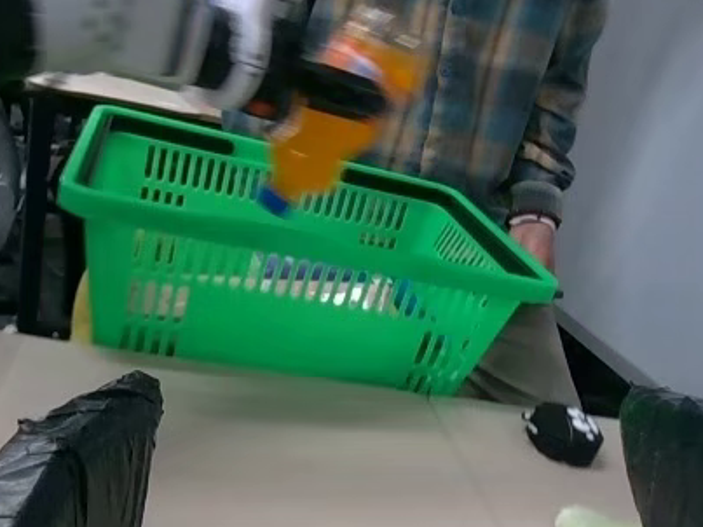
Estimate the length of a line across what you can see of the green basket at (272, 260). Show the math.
Actual span: about 34.6 cm
Opposite edges: (88, 222), (513, 311)
Apparent span = sqrt((513 - 88)^2 + (311 - 222)^2) = 434 px
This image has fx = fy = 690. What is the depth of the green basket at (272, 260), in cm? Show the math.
Distance from the camera = focal length * actual span / apparent span = 690 * 34.6 / 434 = 55.0 cm
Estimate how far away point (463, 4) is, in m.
0.843
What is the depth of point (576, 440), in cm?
54.1
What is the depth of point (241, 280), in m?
0.527
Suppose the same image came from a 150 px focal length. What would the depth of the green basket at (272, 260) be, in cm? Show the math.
Distance from the camera = focal length * actual span / apparent span = 150 * 34.6 / 434 = 12.0 cm
